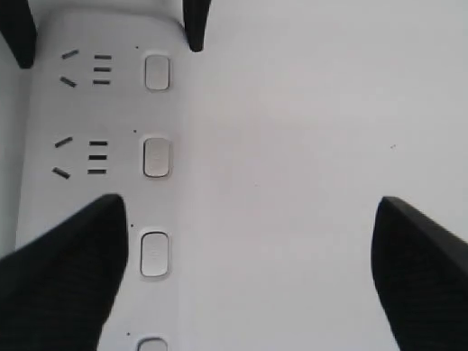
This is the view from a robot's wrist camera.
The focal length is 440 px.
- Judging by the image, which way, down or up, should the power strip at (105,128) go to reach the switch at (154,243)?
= down
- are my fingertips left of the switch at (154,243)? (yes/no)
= No
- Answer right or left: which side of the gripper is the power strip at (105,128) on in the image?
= left
